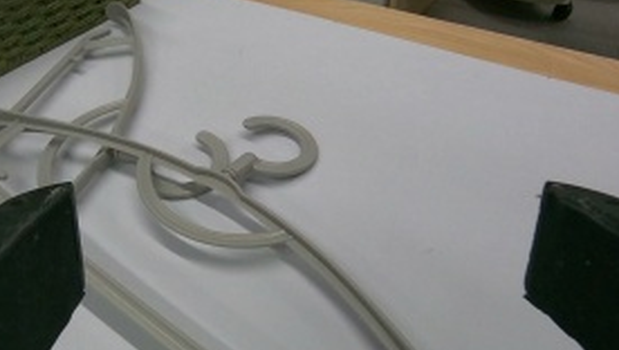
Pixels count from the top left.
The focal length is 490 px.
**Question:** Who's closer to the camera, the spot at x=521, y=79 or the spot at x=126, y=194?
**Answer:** the spot at x=126, y=194

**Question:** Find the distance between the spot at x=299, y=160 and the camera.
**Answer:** approximately 33.7 cm

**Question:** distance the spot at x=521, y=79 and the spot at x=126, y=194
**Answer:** approximately 32.2 cm

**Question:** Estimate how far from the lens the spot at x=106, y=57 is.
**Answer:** approximately 45.0 cm

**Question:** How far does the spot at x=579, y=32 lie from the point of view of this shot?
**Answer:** approximately 166.4 cm

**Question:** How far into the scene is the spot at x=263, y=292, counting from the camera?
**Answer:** approximately 26.4 cm

